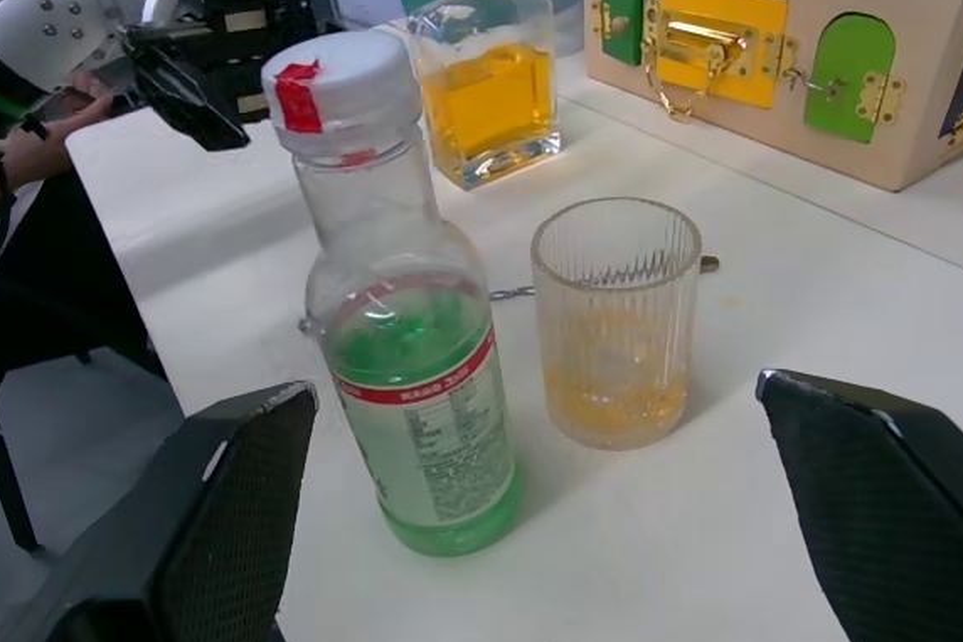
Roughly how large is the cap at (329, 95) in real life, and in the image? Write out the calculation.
Real span ≈ 3.6 cm
Edge pixels: (271, 107), (415, 79)
Span in the image = √((415 − 271)² + (107 − 79)²) = 147 px
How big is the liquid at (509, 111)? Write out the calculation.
Real span ≈ 9.7 cm
Edge pixels: (429, 124), (554, 104)
Span in the image = √((554 − 429)² + (124 − 104)²) = 127 px
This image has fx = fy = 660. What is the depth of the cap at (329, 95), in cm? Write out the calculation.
Distance from the camera = focal length × real span / span in the image = 660 × 3.6 / 147 = 16.2 cm
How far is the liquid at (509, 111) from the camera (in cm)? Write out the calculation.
Distance from the camera = focal length × real span / span in the image = 660 × 9.7 / 127 = 50.4 cm
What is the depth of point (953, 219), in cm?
38.9
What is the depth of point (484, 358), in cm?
22.5
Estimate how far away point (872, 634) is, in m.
0.076
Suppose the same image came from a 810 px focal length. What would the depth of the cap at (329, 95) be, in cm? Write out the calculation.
Distance from the camera = focal length × real span / span in the image = 810 × 3.6 / 147 = 19.8 cm
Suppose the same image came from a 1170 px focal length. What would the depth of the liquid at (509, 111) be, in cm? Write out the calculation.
Distance from the camera = focal length × real span / span in the image = 1170 × 9.7 / 127 = 89.4 cm
